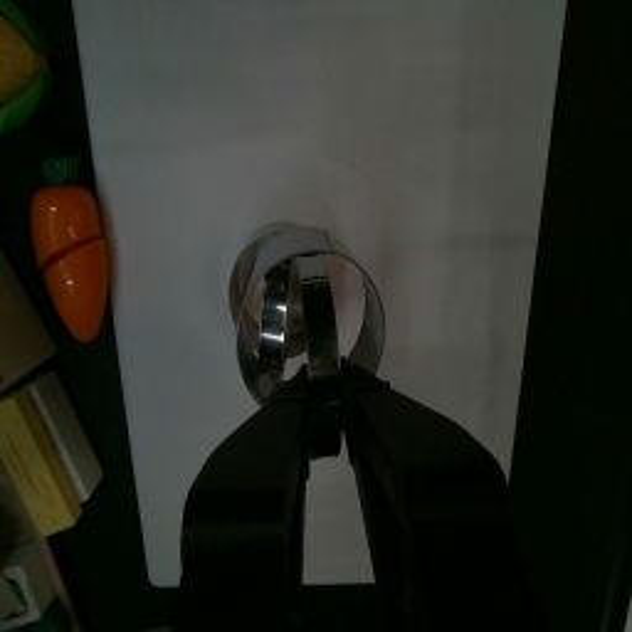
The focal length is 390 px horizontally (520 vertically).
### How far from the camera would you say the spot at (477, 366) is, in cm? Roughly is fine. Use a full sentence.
The spot at (477, 366) lies at roughly 27 centimeters from the camera.

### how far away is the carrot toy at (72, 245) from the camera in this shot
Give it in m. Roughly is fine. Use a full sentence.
From where the picture was taken, the carrot toy at (72, 245) is about 0.22 meters away.

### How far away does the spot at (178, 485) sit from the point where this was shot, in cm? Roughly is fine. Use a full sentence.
The spot at (178, 485) appears at a camera distance of 29 centimeters.

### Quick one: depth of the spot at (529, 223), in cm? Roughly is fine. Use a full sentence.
The estimated depth of the spot at (529, 223) from the camera is 24 centimeters.

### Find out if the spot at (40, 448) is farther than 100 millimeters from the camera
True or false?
True.

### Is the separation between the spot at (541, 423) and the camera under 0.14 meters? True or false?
False.

